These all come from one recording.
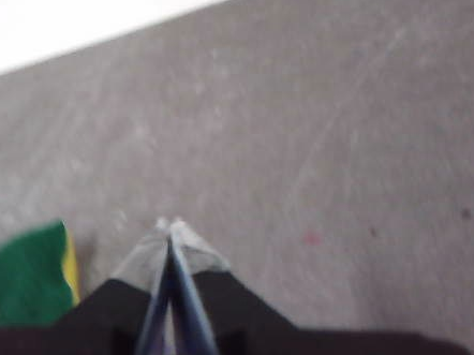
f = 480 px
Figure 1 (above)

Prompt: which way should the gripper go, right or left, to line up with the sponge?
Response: left

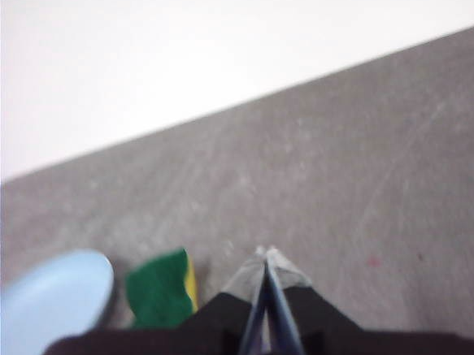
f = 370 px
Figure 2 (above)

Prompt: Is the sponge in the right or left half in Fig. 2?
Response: left

